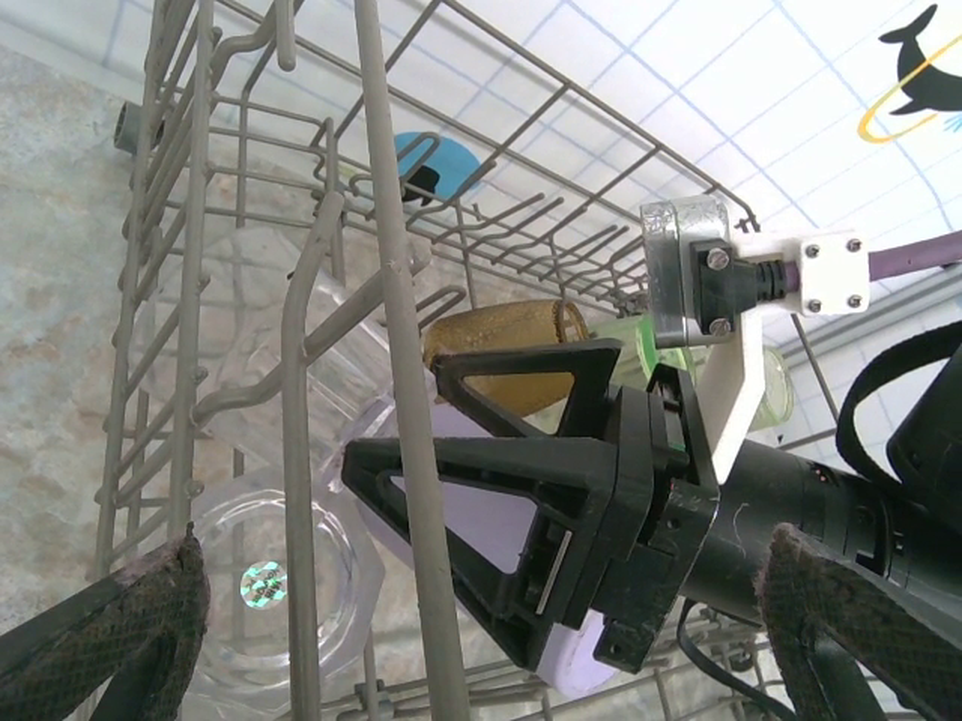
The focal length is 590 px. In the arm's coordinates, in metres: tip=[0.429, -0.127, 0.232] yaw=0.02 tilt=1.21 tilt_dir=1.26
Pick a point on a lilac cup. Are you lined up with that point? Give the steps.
Lilac cup: pixel (474, 518)
Going straight down, the gripper lands at: (131, 685)
Offset right in the picture: about 0.060 m
Offset up in the picture: about 0.043 m
Picture right, in the arm's axes = (cos(yaw), sin(yaw)) = (cos(0.02), sin(0.02)) = (1.000, 0.020)
Picture up, in the arm's axes = (-sin(yaw), cos(yaw)) = (-0.020, 1.000)
Move = offset right * picture right + offset up * picture up = 0.060 * (1.000, 0.020) + 0.043 * (-0.020, 1.000) = (0.059, 0.044) m
Target = tip + move = (0.429, -0.127) + (0.059, 0.044) = (0.488, -0.083) m
Length of the move = sqrt(0.059^2 + 0.044^2) = 0.074 m
Lined up (within 0.02 m)? 0.074 >= 0.02, so no
